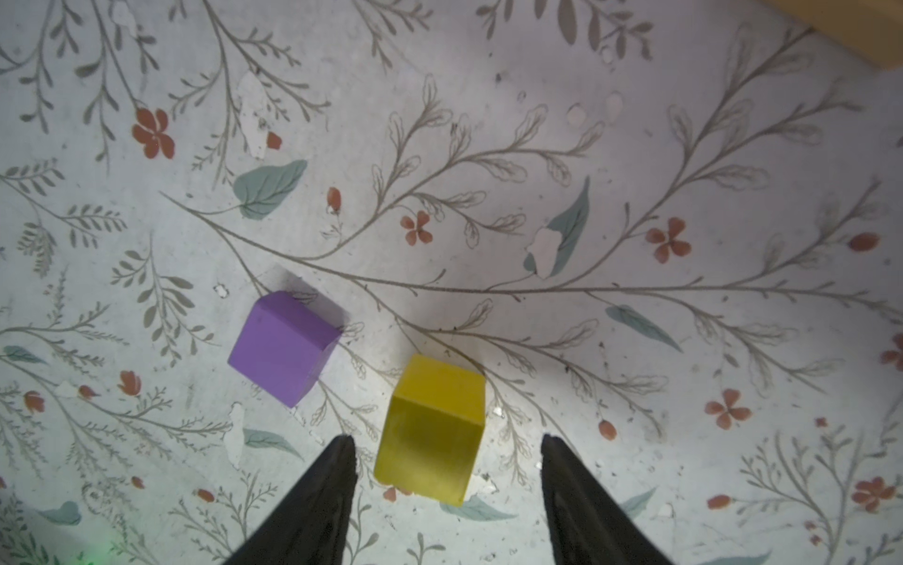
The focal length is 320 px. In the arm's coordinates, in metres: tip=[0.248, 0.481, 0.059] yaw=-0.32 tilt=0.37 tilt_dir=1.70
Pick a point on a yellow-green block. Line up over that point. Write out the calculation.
Yellow-green block: at (434, 426)
Where the gripper would land: (446, 449)
Gap right in the picture ≈ -0.003 m
Gap up in the picture ≈ 0.007 m
Picture right, in the arm's axes = (cos(yaw), sin(yaw)) = (cos(-0.32), sin(-0.32)) = (0.949, -0.315)
Picture up, in the arm's axes = (-sin(yaw), cos(yaw)) = (0.315, 0.949)
Move = gap right · picture right + gap up · picture up = -0.003 · (0.949, -0.315) + 0.007 · (0.315, 0.949) = (-0.001, 0.008) m
Goal = tip + move = (0.248, 0.481) + (-0.001, 0.008) = (0.247, 0.489) m
Length of the move = √((-0.001)² + 0.008²) = 0.008 m
Lined up before moving (within 0.02 m)? 0.008 < 0.02, so yes
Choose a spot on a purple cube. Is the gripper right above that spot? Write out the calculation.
Purple cube: at (287, 342)
Where the gripper would land: (446, 449)
Gap right in the picture ≈ -0.060 m
Gap up in the picture ≈ 0.025 m
Picture right, in the arm's axes = (cos(yaw), sin(yaw)) = (cos(-0.32), sin(-0.32)) = (0.949, -0.315)
Picture up, in the arm's axes = (-sin(yaw), cos(yaw)) = (0.315, 0.949)
Move = gap right · picture right + gap up · picture up = -0.060 · (0.949, -0.315) + 0.025 · (0.315, 0.949) = (-0.049, 0.043) m
Goal = tip + move = (0.248, 0.481) + (-0.049, 0.043) = (0.199, 0.524) m
Length of the move = √((-0.049)² + 0.043²) = 0.065 m
Lined up (within 0.02 m)? 0.065 ≥ 0.02, so no
